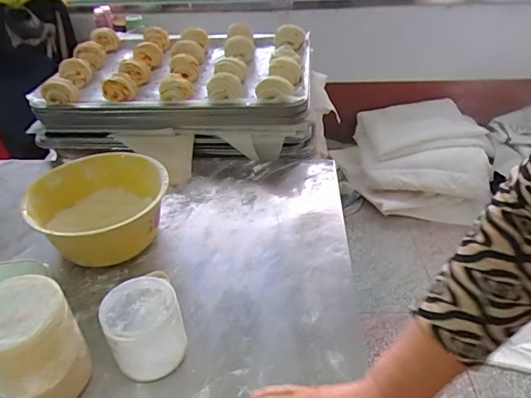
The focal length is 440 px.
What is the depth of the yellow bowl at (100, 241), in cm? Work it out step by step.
Opposite edges: (21, 209), (160, 209)
Real span ≈ 21.7 cm
Apparent span = 160 - 21 = 139 px
Distance from the camera = focal length * real span / apparent span = 440 * 21.7 / 139 = 68.7 cm
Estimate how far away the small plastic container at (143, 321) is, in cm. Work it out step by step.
Opposite edges: (130, 278), (157, 379)
Real span ≈ 12.1 cm
Apparent span = sqrt((157 - 130)^2 + (379 - 278)^2) = 105 px
Distance from the camera = focal length * real span / apparent span = 440 * 12.1 / 105 = 50.7 cm
